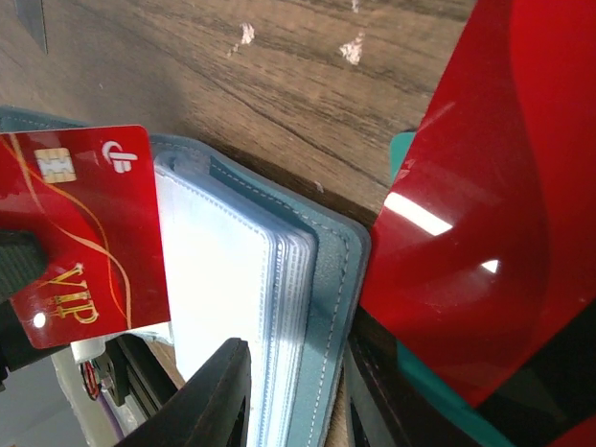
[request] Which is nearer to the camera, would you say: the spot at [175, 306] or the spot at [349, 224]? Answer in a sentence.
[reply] The closer one is the spot at [349, 224].
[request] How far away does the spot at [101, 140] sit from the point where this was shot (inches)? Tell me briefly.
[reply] 4.4 inches or so.
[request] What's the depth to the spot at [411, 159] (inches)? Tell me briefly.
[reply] Roughly 2.8 inches from the viewpoint.
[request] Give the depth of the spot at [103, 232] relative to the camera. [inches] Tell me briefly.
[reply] Maybe 4.9 inches.
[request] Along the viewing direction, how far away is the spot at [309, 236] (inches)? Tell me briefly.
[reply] 3.4 inches.
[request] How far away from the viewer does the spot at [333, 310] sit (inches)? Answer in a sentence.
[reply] I'd say 3.5 inches.
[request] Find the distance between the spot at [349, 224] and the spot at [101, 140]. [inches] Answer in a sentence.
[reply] The distance is about 3.2 inches.
